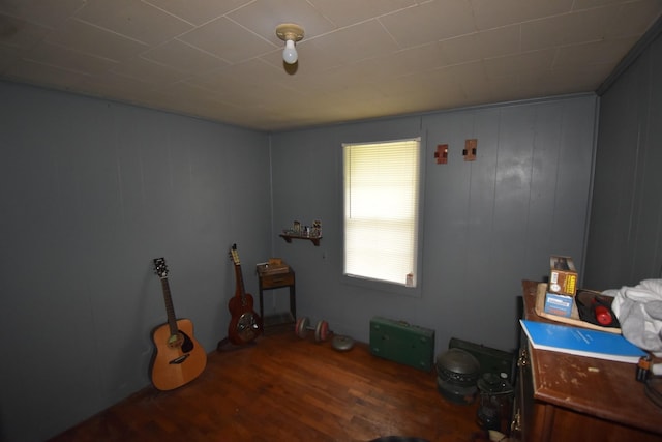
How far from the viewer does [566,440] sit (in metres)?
0.73

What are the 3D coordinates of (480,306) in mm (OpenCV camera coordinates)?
(1497, 860, 2734)

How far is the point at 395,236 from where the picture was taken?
3107mm

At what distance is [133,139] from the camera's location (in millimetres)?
2482

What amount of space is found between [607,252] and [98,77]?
3.58 metres

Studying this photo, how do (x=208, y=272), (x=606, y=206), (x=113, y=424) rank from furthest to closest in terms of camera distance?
1. (x=208, y=272)
2. (x=113, y=424)
3. (x=606, y=206)

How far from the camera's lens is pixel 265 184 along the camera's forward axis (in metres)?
3.87

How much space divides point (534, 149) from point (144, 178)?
11.7 ft

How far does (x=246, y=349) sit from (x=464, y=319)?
2.52 meters

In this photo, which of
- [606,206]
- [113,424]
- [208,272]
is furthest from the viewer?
[208,272]

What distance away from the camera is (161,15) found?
1.16 metres

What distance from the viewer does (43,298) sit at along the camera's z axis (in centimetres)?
205

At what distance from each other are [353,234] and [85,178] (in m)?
2.60

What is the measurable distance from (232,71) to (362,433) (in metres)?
2.80

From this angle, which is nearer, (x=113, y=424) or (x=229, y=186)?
(x=113, y=424)

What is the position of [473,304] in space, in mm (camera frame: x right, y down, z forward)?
(1441, 849, 2766)

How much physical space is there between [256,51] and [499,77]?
1594 mm

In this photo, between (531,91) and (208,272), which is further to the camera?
(208,272)

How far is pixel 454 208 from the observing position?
109 inches

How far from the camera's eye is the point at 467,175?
8.79 ft

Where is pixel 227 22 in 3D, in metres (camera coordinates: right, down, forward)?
(-0.46, -0.89, 1.22)

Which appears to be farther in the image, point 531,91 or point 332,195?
point 332,195

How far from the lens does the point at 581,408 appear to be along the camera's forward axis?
26.5 inches
